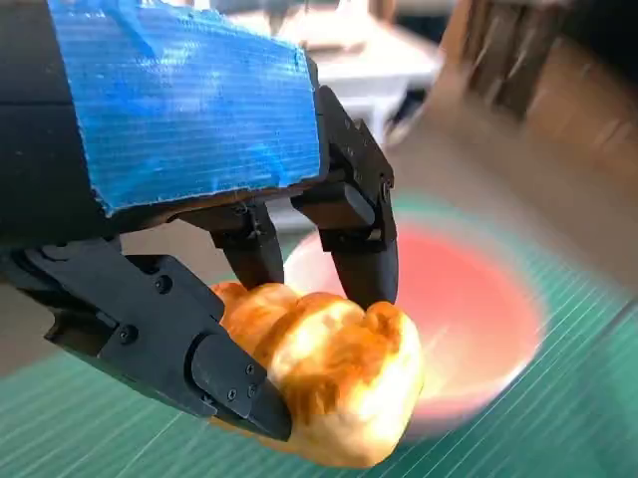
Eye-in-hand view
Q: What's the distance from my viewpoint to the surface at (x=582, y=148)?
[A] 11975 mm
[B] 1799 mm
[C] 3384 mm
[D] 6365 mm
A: B
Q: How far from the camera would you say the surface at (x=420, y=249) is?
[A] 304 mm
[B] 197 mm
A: A
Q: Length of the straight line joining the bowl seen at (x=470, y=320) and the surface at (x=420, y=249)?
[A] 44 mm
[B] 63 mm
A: B
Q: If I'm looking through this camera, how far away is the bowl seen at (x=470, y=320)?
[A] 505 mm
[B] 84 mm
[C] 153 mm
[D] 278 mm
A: D
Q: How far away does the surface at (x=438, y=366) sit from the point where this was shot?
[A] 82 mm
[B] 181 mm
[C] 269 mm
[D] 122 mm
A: C
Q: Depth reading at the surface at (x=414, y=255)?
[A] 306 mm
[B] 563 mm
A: A
